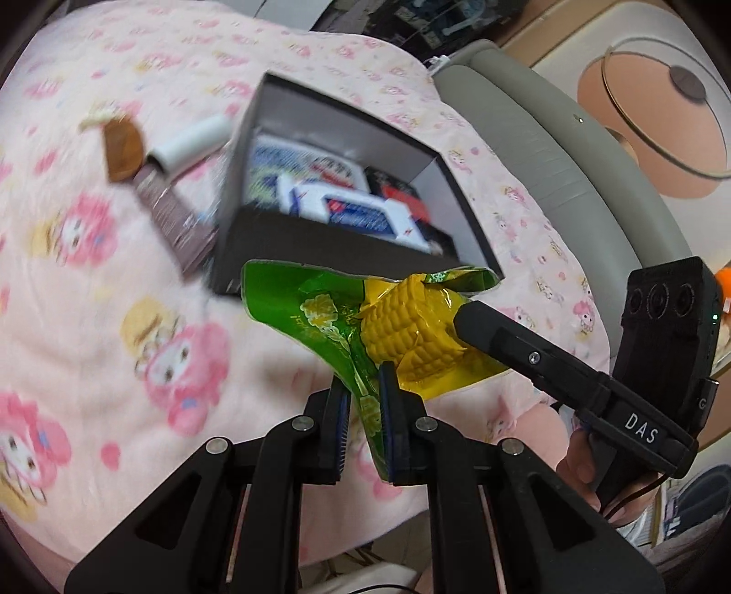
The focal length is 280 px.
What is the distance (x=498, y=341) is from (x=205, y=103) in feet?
1.446

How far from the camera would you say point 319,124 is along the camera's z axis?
314 mm

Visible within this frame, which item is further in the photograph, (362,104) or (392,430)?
(362,104)

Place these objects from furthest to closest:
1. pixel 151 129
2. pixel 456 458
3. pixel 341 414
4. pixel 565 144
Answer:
pixel 565 144 → pixel 151 129 → pixel 341 414 → pixel 456 458

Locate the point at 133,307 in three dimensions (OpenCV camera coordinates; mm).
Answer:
(-168, 7, 153)

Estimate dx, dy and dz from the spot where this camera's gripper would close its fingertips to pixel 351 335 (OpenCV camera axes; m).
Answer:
(-0.006, -0.017, 0.000)

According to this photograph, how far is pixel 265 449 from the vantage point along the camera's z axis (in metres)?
0.065

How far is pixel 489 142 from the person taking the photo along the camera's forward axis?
2.775ft

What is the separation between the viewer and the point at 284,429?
0.247 ft

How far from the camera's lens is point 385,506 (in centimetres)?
18.7

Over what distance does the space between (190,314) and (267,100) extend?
262 mm

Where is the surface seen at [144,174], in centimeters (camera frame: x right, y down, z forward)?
(-21.0, -11.8, 18.8)

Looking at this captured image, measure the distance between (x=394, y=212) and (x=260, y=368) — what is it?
0.699 ft

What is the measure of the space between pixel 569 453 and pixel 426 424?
5.02 inches

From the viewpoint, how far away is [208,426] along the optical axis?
0.512ft

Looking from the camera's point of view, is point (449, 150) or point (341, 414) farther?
point (449, 150)

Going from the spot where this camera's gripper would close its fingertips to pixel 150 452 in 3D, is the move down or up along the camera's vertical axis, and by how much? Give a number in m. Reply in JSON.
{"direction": "down", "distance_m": 0.066}

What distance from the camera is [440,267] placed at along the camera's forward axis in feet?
0.789

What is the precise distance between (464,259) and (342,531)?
0.341 meters

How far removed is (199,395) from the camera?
16.2 centimetres

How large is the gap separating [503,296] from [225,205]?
0.390 m

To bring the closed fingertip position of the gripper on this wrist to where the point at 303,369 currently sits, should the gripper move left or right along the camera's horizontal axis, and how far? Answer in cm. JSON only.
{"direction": "left", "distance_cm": 4.8}

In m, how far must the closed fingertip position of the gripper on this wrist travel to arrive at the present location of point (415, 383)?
0.025

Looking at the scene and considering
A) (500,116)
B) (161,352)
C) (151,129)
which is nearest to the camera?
(161,352)

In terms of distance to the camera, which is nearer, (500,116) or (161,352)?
(161,352)

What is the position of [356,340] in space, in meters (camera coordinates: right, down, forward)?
(-0.004, 0.020, 0.131)

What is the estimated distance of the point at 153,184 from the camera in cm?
18.8
